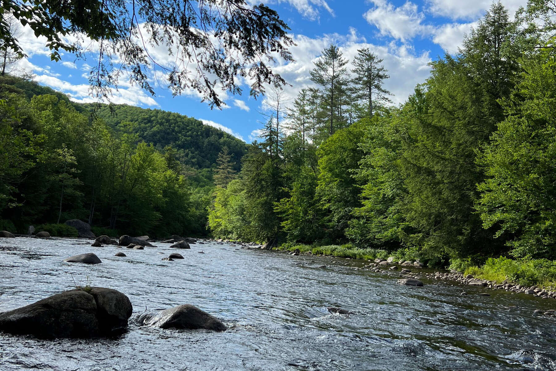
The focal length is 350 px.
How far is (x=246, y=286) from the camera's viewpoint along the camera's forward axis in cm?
1261

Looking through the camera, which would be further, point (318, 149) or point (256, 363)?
point (318, 149)

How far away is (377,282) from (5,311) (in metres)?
13.0

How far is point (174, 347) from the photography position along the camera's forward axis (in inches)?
231

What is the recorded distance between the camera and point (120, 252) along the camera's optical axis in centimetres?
1964

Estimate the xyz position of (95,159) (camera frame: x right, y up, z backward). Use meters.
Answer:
(-23.56, 3.38, -45.28)

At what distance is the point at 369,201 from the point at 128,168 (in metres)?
36.3

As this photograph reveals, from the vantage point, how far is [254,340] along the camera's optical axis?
6.52 meters

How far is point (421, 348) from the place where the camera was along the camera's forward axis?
6.56m

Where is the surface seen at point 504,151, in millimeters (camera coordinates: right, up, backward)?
(10057, 1517, -15555)

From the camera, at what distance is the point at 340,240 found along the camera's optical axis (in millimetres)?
36406

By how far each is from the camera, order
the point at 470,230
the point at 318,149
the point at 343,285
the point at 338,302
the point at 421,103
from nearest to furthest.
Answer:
the point at 338,302
the point at 343,285
the point at 470,230
the point at 421,103
the point at 318,149

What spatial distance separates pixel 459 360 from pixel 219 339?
4.22 metres

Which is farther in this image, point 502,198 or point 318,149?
point 318,149

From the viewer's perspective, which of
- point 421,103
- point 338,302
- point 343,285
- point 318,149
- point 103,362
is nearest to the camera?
point 103,362

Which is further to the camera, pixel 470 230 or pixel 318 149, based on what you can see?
pixel 318 149

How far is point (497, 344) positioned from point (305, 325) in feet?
12.8

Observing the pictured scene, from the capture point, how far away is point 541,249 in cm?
1516

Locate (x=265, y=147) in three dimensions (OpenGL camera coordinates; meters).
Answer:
(-1.65, 4.88, -45.09)

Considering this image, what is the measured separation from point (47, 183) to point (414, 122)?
35655mm

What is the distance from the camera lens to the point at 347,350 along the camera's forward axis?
6.26 metres

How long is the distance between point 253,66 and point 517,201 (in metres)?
15.3

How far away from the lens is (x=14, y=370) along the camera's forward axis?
4469mm
